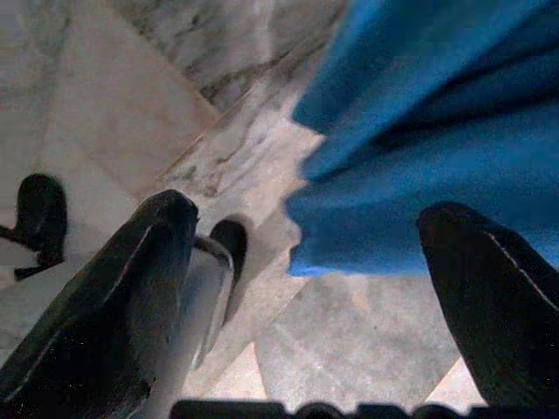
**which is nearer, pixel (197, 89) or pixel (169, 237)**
pixel (169, 237)

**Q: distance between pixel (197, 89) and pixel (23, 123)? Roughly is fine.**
~0.29 metres

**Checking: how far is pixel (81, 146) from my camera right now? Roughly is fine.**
~0.59 metres

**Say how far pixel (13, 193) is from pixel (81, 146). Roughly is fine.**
~0.13 metres

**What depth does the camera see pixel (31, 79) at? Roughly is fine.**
~0.58 metres

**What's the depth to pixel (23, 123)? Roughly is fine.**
~0.58 metres

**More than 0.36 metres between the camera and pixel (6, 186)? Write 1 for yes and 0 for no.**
1

